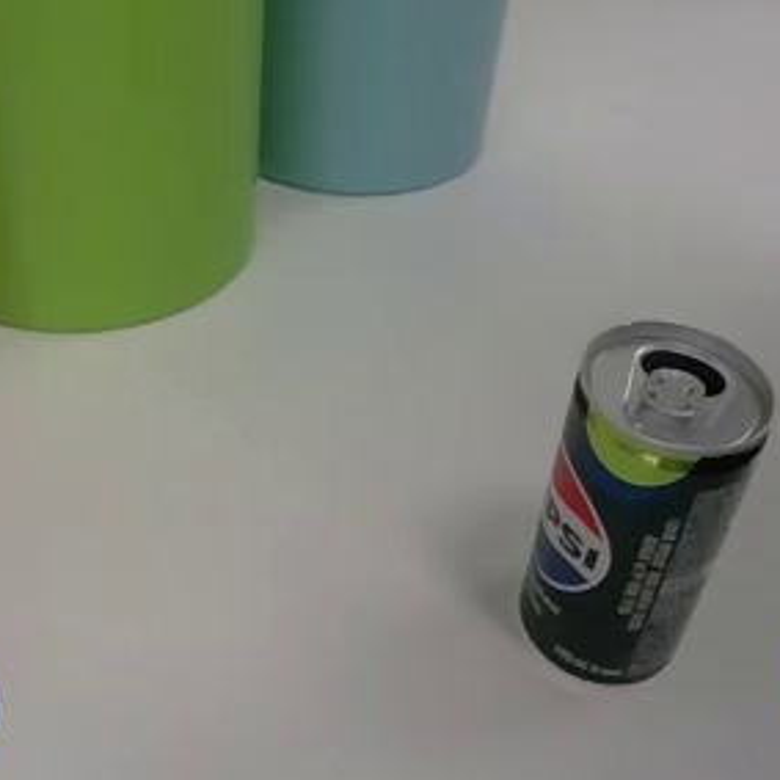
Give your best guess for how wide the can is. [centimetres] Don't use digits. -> five centimetres
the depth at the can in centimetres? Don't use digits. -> twenty-seven centimetres
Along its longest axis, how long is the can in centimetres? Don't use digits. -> eleven centimetres
